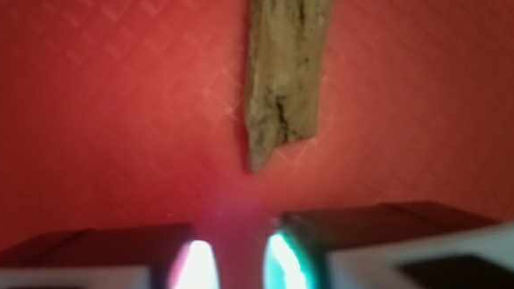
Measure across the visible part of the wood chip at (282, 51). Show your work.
Real size ≈ 2.1 cm
Edge pixels: (248, 47), (322, 56)
Apparent size = √((322 - 248)² + (56 - 47)²) = 75 px
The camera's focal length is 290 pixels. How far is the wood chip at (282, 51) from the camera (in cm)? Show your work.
Distance from the camera = focal length · real size / apparent size = 290 · 2.1 / 75 = 8.1 cm
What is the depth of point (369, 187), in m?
0.09
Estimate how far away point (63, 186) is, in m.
0.08
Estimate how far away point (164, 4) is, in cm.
8.2
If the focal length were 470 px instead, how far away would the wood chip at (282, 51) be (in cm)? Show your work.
Distance from the camera = focal length · real size / apparent size = 470 · 2.1 / 75 = 13.2 cm
